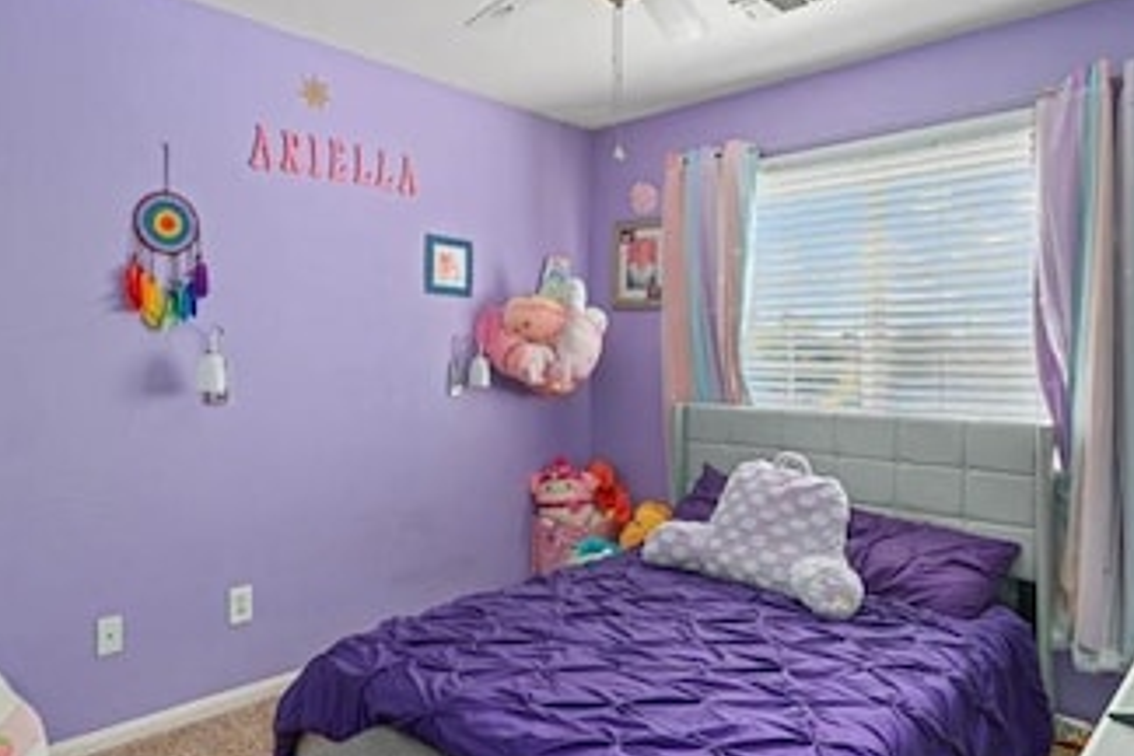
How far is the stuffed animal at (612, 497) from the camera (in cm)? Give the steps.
Endpoints: (593, 459), (624, 528)
Real size ~ 34.6 cm
Size in the image = sqrt((624 - 593)**2 + (528 - 459)**2) = 76 px
Focal length ~ 830 px
Depth = focal length * real size / size in the image = 830 * 34.6 / 76 = 377.9 cm
